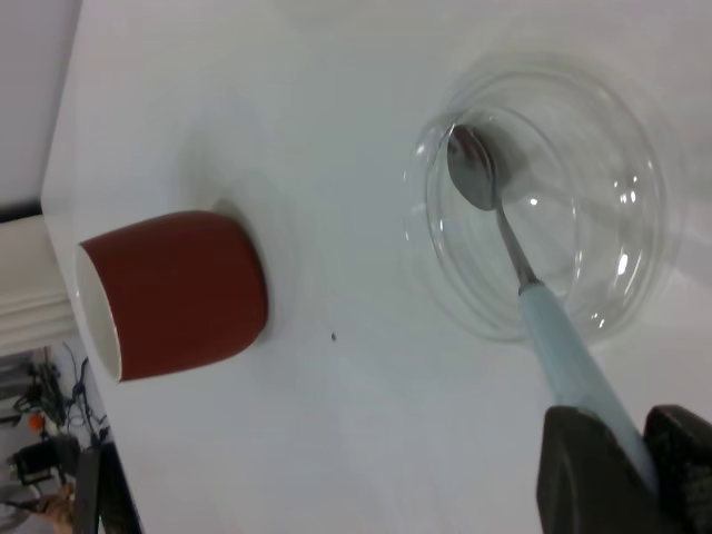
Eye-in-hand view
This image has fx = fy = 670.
* **range to point (654, 320):** 18.9 centimetres
* **sensor-to-red cup distance:** 35.4 centimetres
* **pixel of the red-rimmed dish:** No red-rimmed dish visible
